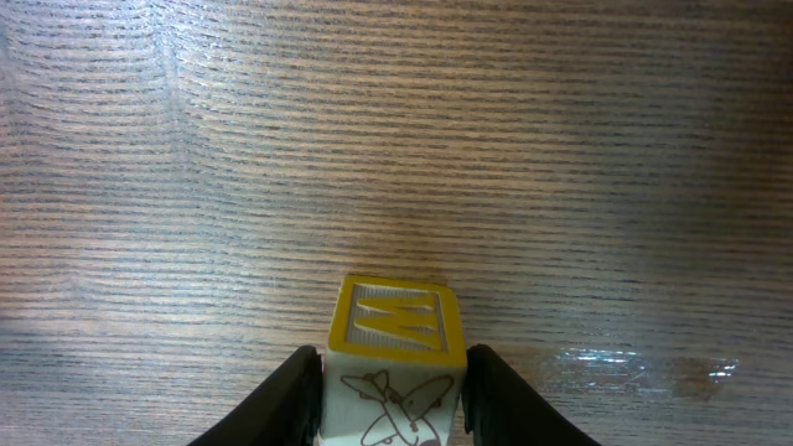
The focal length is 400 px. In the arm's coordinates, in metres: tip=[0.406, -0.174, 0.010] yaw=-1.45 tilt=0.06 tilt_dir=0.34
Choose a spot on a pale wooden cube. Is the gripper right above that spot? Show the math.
Pale wooden cube: pixel (394, 361)
Going straight down, the gripper lands at: (393, 366)
Error right in the image ≈ 0.000 m
Error up in the image ≈ 0.009 m
Image right, in the arm's axes = (cos(yaw), sin(yaw)) = (cos(-1.45), sin(-1.45)) = (0.121, -0.993)
Image up, in the arm's axes = (-sin(yaw), cos(yaw)) = (0.993, 0.121)
Move = error right × image right + error up × image up = 0.000 × (0.121, -0.993) + 0.009 × (0.993, 0.121) = (0.009, 0.001) m
Target = tip + move = (0.406, -0.174) + (0.009, 0.001) = (0.415, -0.173) m
Length of the move = √(0.009² + 0.001²) = 0.009 m
Lined up (within 0.02 m)? 0.009 < 0.02, so yes
